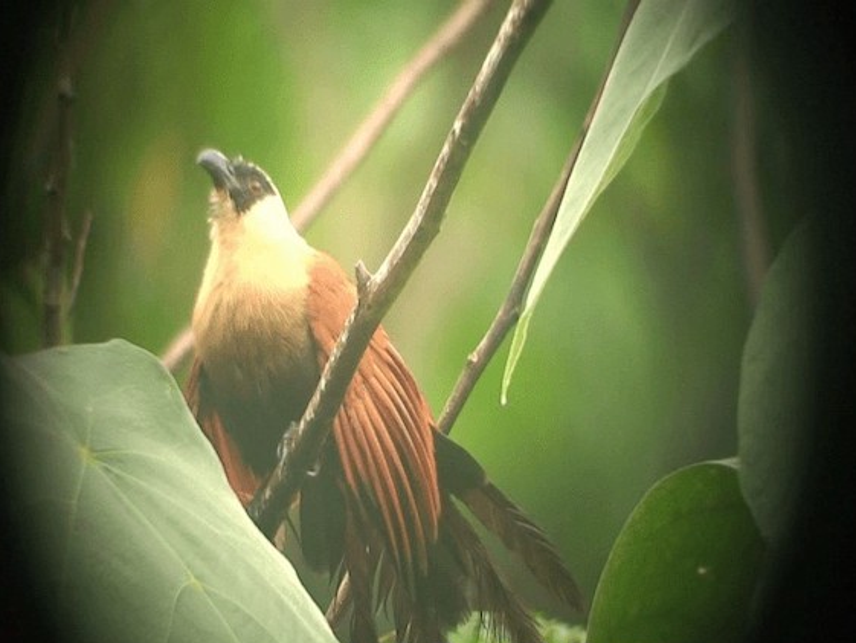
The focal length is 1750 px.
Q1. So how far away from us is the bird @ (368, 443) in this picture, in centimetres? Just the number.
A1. 94.0

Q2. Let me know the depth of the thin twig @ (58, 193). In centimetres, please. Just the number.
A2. 93.8

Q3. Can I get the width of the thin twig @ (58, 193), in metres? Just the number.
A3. 0.010

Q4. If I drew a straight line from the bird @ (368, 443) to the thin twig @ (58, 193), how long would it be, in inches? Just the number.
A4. 8.4

